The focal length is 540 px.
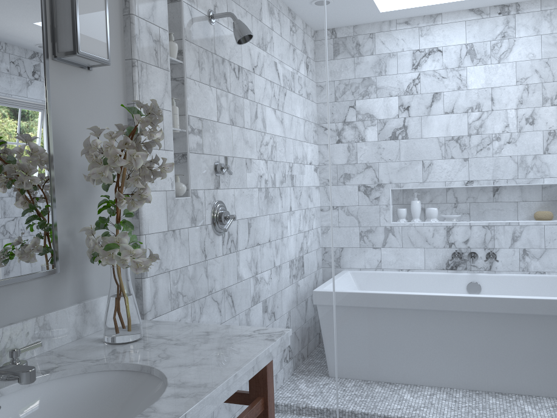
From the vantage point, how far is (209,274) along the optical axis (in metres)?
4.78

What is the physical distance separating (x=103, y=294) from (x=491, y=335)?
11.6ft

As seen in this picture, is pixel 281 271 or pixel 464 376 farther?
pixel 281 271

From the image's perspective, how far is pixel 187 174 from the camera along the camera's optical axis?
5.15 m

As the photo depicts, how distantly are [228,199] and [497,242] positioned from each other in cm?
268

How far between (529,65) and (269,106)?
2854 mm

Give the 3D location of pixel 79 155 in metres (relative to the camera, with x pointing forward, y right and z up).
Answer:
(1.75, -0.64, 0.17)

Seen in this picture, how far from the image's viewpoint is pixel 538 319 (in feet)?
14.3

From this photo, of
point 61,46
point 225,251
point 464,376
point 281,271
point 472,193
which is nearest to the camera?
point 61,46

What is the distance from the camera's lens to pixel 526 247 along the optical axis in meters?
5.24

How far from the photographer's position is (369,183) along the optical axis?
6042 millimetres

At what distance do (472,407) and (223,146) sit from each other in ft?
10.5

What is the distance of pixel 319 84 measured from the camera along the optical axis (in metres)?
6.71

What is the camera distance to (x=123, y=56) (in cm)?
198

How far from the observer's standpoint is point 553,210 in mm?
5382

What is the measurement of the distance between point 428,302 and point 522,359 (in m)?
0.84

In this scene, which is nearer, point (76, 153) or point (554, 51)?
point (76, 153)

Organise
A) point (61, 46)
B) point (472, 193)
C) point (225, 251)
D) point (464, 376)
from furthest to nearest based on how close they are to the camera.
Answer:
point (472, 193)
point (225, 251)
point (464, 376)
point (61, 46)

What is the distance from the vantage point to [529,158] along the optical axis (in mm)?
5535

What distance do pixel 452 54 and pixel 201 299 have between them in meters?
4.00

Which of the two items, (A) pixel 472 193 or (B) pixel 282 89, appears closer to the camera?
(A) pixel 472 193

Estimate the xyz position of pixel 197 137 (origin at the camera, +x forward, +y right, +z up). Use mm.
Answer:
(5331, -806, 713)

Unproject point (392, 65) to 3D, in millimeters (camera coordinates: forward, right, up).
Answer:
(6415, 1351, 1702)
